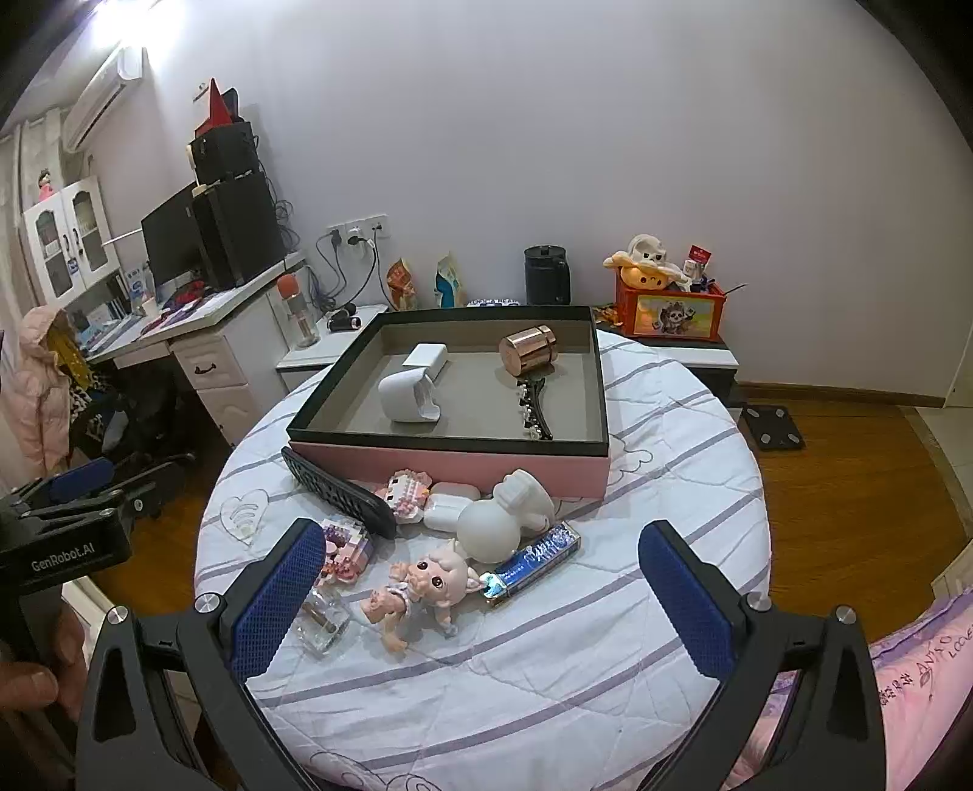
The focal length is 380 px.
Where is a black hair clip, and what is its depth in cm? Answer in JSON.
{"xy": [534, 409], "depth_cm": 35.3}
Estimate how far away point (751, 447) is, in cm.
114.2
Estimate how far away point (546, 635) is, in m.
0.207
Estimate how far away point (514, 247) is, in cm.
116.1
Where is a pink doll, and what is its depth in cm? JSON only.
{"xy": [420, 587], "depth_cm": 21.3}
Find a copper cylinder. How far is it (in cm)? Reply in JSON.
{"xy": [527, 353], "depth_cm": 39.7}
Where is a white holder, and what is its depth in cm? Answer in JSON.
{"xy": [408, 396], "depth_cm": 35.5}
